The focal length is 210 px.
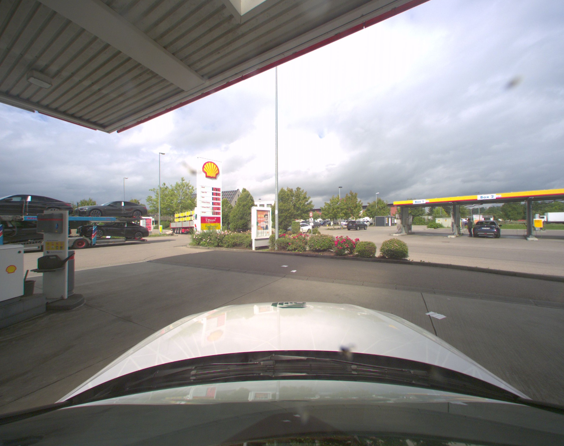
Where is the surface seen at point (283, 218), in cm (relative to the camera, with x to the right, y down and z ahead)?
(-30, -36, 2662)

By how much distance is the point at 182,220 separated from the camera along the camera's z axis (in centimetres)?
3466

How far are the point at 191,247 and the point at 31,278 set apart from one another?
12136 mm

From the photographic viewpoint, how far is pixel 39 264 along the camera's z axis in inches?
154

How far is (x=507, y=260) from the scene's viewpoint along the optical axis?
9.05m

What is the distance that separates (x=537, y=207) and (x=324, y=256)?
22436 millimetres

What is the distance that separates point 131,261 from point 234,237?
5.73 metres

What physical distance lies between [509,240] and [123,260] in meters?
25.1

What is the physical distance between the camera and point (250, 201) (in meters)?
33.4

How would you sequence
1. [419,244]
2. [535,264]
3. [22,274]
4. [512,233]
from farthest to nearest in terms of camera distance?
[512,233], [419,244], [535,264], [22,274]

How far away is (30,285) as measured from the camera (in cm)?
357

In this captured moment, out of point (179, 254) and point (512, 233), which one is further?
point (512, 233)

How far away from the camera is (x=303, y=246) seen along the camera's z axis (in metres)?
10.7

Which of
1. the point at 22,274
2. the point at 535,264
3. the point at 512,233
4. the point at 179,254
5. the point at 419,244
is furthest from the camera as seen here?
the point at 512,233

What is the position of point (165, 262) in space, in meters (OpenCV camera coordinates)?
(-5.32, 1.76, 9.35)

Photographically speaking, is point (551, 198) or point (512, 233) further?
point (512, 233)

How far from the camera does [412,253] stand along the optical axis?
37.1ft

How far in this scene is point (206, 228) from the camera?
1738 centimetres

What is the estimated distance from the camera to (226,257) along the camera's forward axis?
1029 cm

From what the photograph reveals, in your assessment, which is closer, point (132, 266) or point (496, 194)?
point (132, 266)

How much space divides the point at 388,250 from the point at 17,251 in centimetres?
972

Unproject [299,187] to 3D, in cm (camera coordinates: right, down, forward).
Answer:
(215, -539, 3351)

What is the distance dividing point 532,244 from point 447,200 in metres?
6.80
